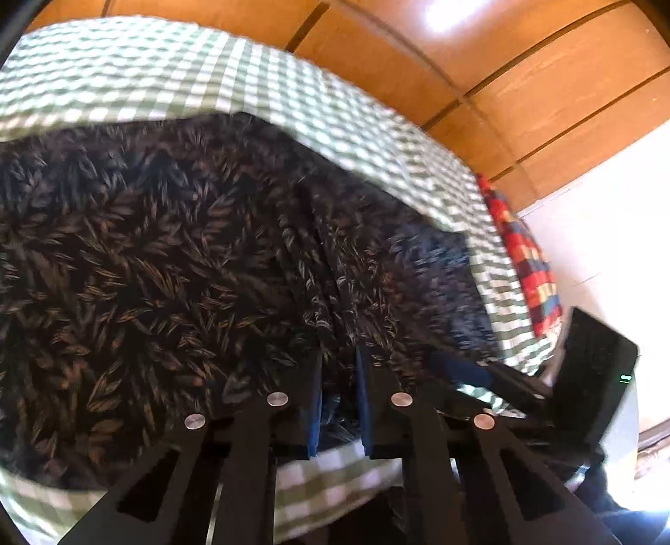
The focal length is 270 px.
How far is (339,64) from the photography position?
409mm

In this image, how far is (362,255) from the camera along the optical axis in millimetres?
230

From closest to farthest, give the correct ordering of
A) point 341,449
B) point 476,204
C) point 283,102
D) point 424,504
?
point 424,504 → point 341,449 → point 283,102 → point 476,204

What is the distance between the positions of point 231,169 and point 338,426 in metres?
0.199

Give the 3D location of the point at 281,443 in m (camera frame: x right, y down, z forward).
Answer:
(-0.015, 0.047, 0.062)

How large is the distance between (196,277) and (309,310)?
78 millimetres

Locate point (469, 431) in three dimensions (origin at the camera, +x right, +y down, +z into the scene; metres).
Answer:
(0.040, 0.047, 0.062)

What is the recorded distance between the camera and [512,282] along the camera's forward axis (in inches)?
19.95

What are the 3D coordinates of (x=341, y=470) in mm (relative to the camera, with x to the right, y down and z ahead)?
(4, 130, 142)

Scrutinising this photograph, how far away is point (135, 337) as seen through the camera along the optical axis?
0.109 meters

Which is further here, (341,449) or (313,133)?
(313,133)

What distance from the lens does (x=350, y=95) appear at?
15.12 inches

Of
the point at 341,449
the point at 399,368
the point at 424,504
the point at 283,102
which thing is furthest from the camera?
the point at 283,102

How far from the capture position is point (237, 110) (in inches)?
8.38

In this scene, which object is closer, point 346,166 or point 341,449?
point 341,449

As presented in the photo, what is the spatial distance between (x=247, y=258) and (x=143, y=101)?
18.6 centimetres

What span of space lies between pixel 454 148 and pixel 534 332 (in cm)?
56.1

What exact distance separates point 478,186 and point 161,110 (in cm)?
74.6

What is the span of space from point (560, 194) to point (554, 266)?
0.363 meters

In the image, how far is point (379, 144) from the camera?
35.0 centimetres

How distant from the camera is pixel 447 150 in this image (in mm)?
613

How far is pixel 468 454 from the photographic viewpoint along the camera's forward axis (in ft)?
0.186

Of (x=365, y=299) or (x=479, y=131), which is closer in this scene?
(x=365, y=299)
